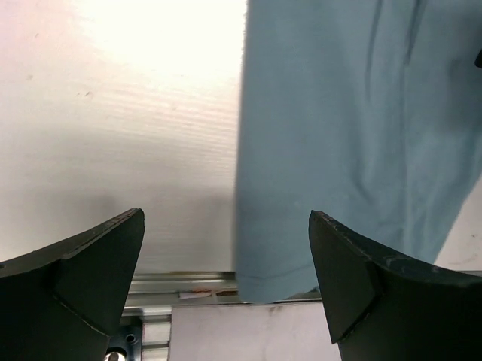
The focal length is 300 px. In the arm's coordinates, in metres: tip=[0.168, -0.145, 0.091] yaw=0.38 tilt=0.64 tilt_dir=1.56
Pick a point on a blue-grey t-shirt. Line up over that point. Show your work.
Blue-grey t-shirt: pixel (339, 135)
Where the gripper would land: (200, 175)
Offset right in the image: about 0.114 m
Offset up in the image: about 0.027 m
Image right, in the arm's axes = (cos(yaw), sin(yaw)) = (cos(0.38), sin(0.38)) = (0.929, 0.371)
Image up, in the arm's axes = (-sin(yaw), cos(yaw)) = (-0.371, 0.929)
Move = offset right * image right + offset up * image up = 0.114 * (0.929, 0.371) + 0.027 * (-0.371, 0.929) = (0.096, 0.067) m
Goal = tip + move = (0.168, -0.145) + (0.096, 0.067) = (0.264, -0.078) m
Distance to move = sqrt(0.096^2 + 0.067^2) = 0.117 m
Lined up to begin with (within 0.02 m)? 0.117 >= 0.02, so no
